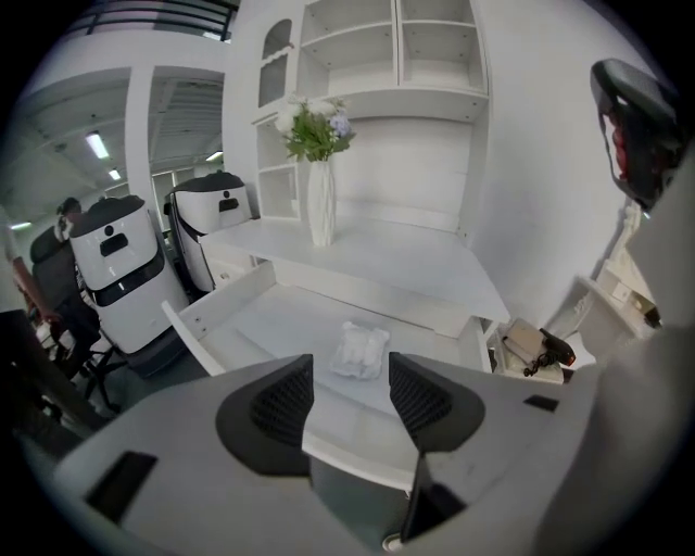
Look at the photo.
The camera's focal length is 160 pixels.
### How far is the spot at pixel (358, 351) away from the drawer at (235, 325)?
Approximately 29.1 cm.

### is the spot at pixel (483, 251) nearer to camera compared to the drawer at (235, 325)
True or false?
False.

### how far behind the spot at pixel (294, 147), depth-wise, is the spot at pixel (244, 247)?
Approximately 13.7 cm.

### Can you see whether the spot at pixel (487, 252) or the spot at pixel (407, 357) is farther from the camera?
The spot at pixel (487, 252).

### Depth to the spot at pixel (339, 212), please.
Approximately 87.0 cm.

